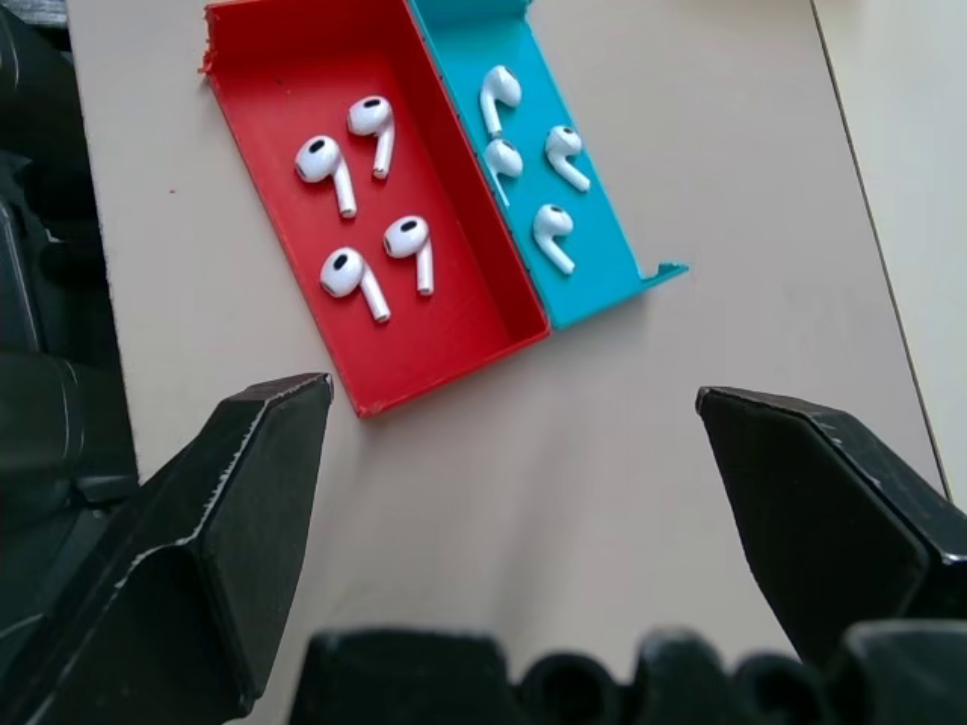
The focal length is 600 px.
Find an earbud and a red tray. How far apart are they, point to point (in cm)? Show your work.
Earbud: pixel (343, 272), depth ≈ 21.7 cm
Red tray: pixel (290, 64), depth ≈ 23.3 cm
Difference in the image plane ≈ 8.8 cm
Depth difference = 23.3 - 21.7 = 1.6 cm
Straight-line distance = sqrt(difference in the image plane^2 + depth difference^2) = sqrt(8.8^2 + 1.6^2) = 8.9 cm
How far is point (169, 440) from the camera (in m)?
0.200
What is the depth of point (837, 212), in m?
0.336
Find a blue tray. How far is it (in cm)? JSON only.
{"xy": [475, 37], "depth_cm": 26.8}
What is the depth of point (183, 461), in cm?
6.5
